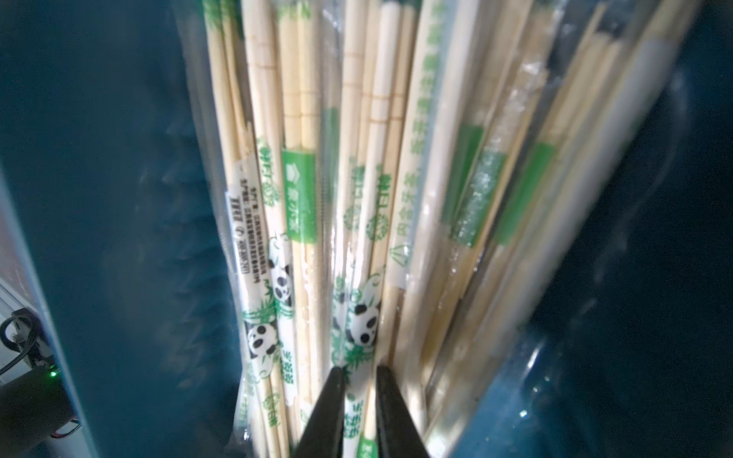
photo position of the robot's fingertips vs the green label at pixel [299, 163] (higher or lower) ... lower
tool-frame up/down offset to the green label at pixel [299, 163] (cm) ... 7.1 up
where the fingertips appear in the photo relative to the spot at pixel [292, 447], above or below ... above
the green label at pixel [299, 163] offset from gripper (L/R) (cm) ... 1.8 left
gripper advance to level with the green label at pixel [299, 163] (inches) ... 0.4
